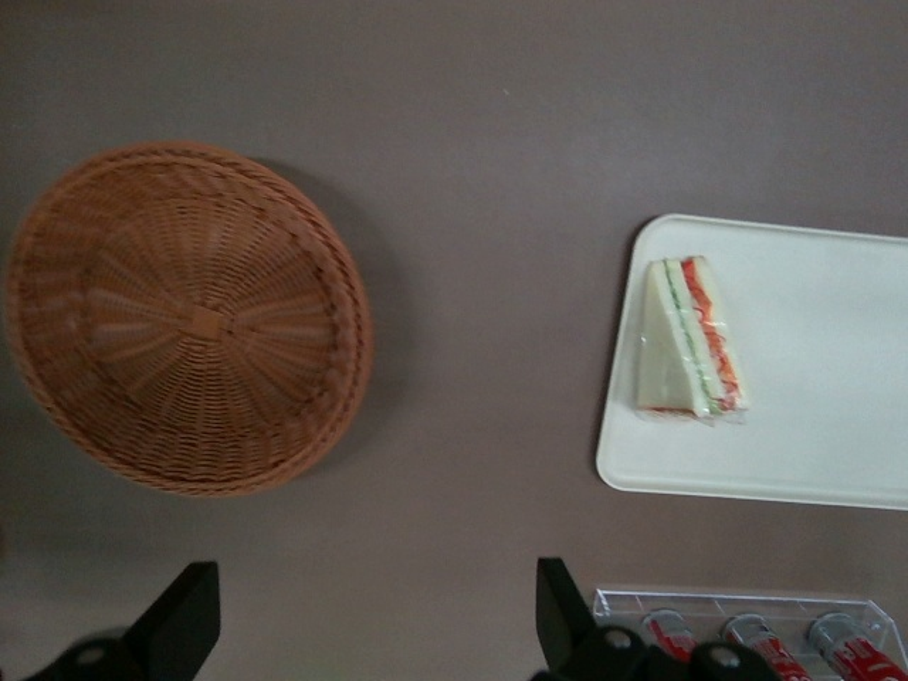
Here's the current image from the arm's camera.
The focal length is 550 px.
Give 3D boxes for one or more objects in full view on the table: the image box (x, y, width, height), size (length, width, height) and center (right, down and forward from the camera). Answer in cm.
- brown wicker basket: [7, 142, 366, 355], [28.2, 27.9, 5.8], [-21.1, -1.2, 46.8] cm

